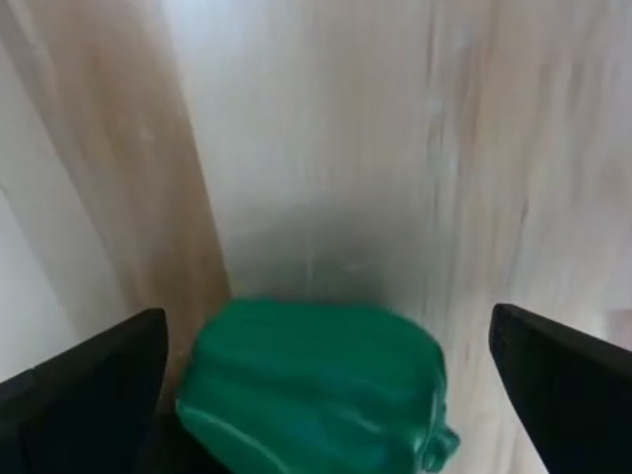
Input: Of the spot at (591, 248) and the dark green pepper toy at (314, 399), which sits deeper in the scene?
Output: the spot at (591, 248)
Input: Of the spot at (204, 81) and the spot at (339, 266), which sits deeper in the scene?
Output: the spot at (339, 266)
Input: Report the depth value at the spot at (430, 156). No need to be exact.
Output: 9 centimetres
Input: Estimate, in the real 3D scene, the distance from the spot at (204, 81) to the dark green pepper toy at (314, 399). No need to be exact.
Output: 6 centimetres
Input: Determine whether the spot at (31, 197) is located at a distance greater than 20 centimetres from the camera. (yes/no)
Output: no
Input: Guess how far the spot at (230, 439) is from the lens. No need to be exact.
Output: 9 centimetres
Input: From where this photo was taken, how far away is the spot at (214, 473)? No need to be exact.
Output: 11 centimetres
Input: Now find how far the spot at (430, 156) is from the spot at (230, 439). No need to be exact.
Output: 7 centimetres
